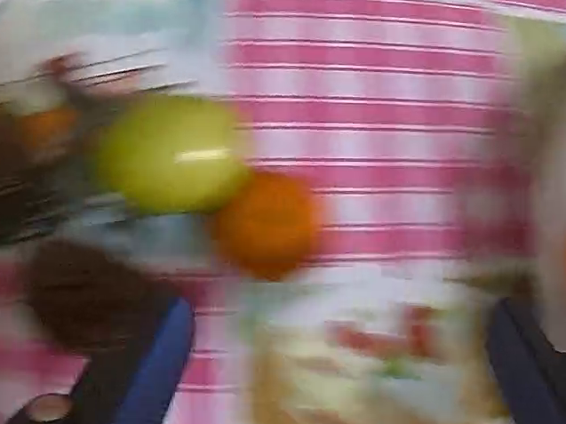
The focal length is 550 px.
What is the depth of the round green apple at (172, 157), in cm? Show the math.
Physical span: about 3.8 cm
Edge pixels: (172, 94), (172, 213)
Apparent span = 213 - 94 = 119 px
Distance = focal length * physical span / apparent span = 550 * 3.8 / 119 = 17.6 cm
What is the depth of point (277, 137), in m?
0.209
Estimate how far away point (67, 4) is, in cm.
21.9
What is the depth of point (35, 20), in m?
0.214
